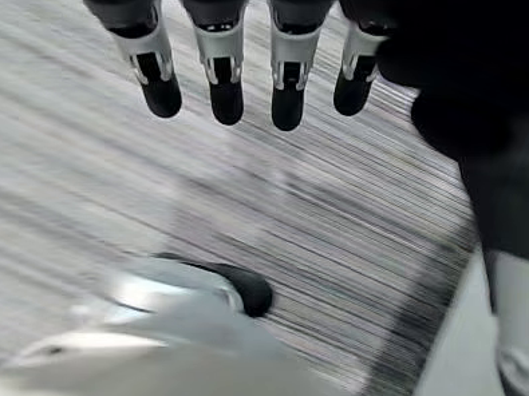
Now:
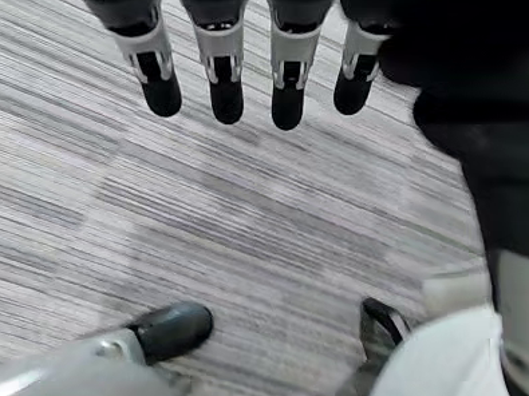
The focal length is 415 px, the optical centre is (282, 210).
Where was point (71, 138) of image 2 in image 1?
out of view
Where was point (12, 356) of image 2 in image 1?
[173, 167]
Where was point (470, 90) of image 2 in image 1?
on the gripper
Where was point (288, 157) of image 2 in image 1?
hidden
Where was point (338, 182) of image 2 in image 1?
hidden
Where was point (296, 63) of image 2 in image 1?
on the gripper
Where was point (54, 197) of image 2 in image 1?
hidden
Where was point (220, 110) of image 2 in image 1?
on the gripper
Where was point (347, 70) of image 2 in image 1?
on the gripper
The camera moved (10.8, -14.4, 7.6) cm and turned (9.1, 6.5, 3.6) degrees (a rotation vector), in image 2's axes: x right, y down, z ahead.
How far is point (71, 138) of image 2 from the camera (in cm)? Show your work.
Match in image 1: out of view, so can't triangulate
Depth ≈ 62.8 cm
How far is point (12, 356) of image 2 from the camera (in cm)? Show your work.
Match in image 1: (173, 167)
Lens distortion: small
With the camera's turn undone = (173, 167) rotated by (-9.1, -6.5, -3.6) degrees = (121, 241)
Shift in y = 241 - 356 = -115 px
Pixels from centre = 241 - 210 = 31 px
Depth = (focal length × move down - pixels from centre × move ahead) / shift = (415 × (-14.4) - 31 × 7.6) / (-115) = (-5976 - 235.6) / (-115) = -6211.6 / (-115) = 54.0 cm
